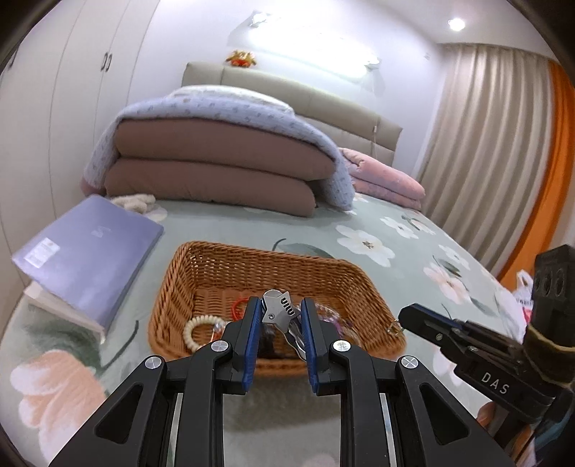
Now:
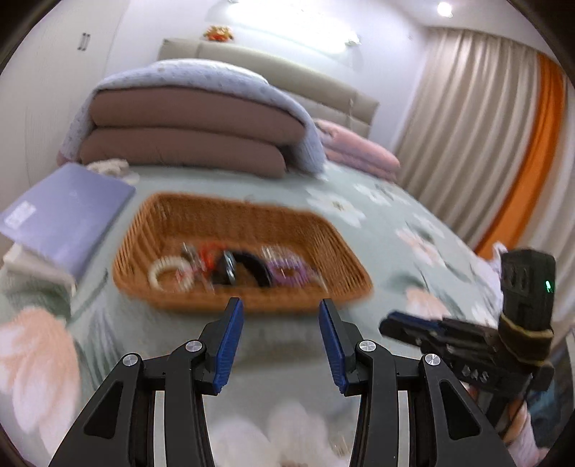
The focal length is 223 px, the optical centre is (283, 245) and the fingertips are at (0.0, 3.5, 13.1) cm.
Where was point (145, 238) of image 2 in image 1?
[178, 293]
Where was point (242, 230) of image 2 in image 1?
[276, 280]
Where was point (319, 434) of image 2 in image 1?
out of view
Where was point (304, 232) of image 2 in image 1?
[338, 283]
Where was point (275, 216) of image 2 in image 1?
[308, 265]
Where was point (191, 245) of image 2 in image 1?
[225, 296]
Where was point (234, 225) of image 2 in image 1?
[268, 274]
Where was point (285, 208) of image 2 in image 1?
[318, 257]
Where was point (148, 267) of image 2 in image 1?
[183, 324]
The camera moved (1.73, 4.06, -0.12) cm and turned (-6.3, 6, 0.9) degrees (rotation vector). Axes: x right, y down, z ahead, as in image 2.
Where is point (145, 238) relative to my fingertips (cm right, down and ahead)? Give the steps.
Match in image 1: (178, 293)
Lens distortion: too large to triangulate
Depth by eye ≈ 22.4 cm
Right of the camera ≈ -16.0 cm
Down from the camera ≈ -0.8 cm
From the fingertips = (right, down, depth) − fingertips = (-16.0, -0.8, 22.4) − (0.0, 3.5, 13.1) = (-16.0, -4.3, 9.3) cm
If I closed now, would that point be between the fingertips? no
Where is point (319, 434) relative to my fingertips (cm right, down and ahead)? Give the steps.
Match in image 1: out of view, so can't triangulate
Depth by eye ≈ 15.1 cm
Right of the camera ≈ 3.5 cm
Down from the camera ≈ 17.8 cm
From the fingertips = (right, down, depth) − fingertips = (3.5, 17.8, 15.1) − (0.0, 3.5, 13.1) = (3.5, 14.3, 2.0) cm
If I closed now, would that point be between the fingertips? no
